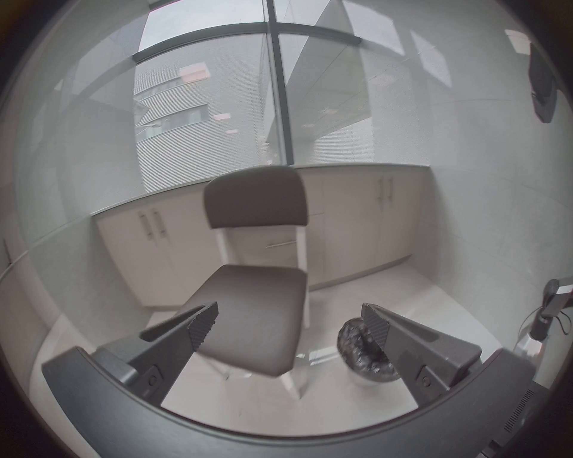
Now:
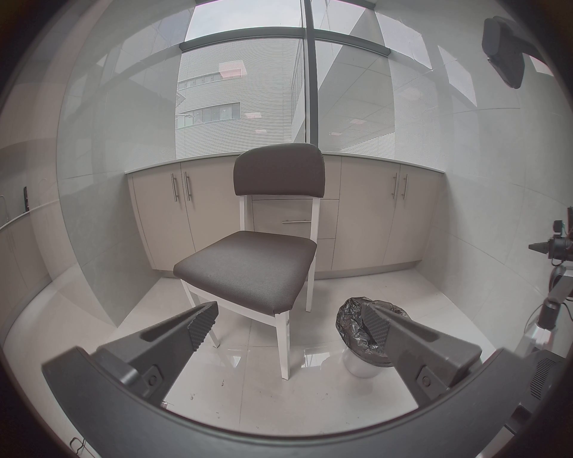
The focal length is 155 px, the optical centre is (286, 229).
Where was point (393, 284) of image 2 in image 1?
[386, 283]
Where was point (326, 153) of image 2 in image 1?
[305, 166]
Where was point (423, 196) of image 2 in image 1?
[410, 194]
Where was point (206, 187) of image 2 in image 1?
[179, 221]
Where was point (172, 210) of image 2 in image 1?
[149, 249]
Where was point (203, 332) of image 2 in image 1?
on the gripper
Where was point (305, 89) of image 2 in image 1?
[273, 88]
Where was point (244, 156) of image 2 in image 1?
[214, 184]
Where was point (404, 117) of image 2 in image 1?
[382, 108]
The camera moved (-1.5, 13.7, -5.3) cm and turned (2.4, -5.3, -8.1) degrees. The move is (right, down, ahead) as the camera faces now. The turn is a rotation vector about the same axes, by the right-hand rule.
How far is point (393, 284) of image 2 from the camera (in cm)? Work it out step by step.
In image 1: (386, 283)
Lens distortion: too large to triangulate
Depth ≈ 91.9 cm
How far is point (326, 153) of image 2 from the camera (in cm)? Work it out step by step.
In image 1: (305, 166)
Lens distortion: too large to triangulate
Depth ≈ 67.3 cm
